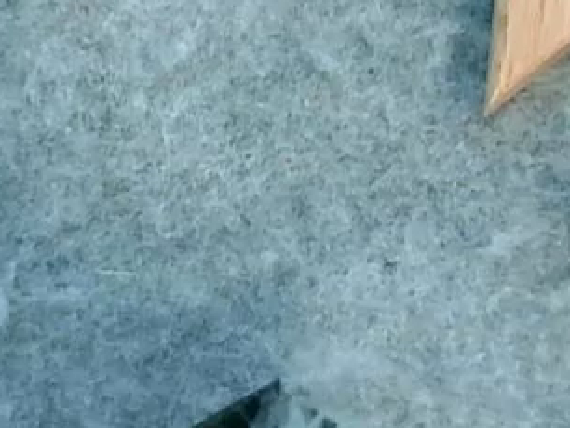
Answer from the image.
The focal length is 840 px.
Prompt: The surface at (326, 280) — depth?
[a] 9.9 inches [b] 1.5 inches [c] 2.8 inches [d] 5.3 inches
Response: d

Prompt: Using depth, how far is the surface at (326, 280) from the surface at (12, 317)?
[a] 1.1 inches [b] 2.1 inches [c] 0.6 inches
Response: b

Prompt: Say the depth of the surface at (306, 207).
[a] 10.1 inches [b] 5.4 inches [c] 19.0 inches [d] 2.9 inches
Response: b

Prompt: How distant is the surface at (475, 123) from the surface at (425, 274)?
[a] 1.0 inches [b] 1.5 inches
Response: a

